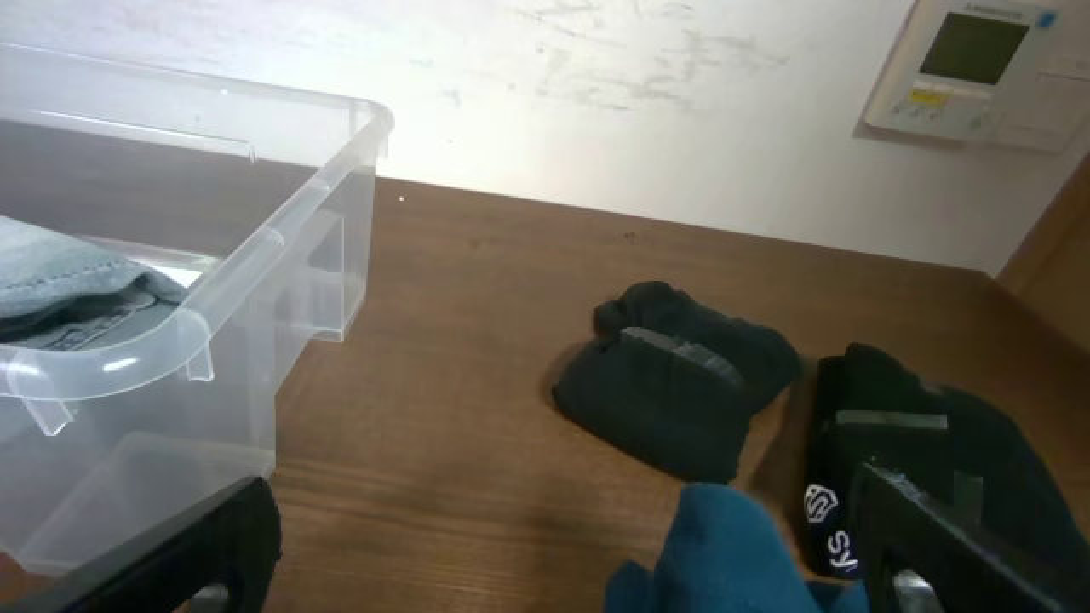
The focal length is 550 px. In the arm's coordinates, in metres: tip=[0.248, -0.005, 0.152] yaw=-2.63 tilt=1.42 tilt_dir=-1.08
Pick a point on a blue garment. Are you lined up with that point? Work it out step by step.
Blue garment: at (724, 569)
Going straight down, the gripper lands: below the image
Offset right in the image ≈ 0.062 m
Offset up in the image ≈ 0.029 m
Image right, in the arm's axes = (cos(yaw), sin(yaw)) = (cos(-2.63), sin(-2.63)) = (-0.872, -0.490)
Image up, in the arm's axes = (-sin(yaw), cos(yaw)) = (0.490, -0.872)
Move = offset right × image right + offset up × image up = 0.062 × (-0.872, -0.490) + 0.029 × (0.490, -0.872) = (-0.040, -0.056) m
New position = tip + move = (0.248, -0.005) + (-0.040, -0.056) = (0.208, -0.061) m
Distance to move = √((-0.040)² + (-0.056)²) = 0.069 m
Lined up (within 0.02 m)? 0.069 ≥ 0.02, so no
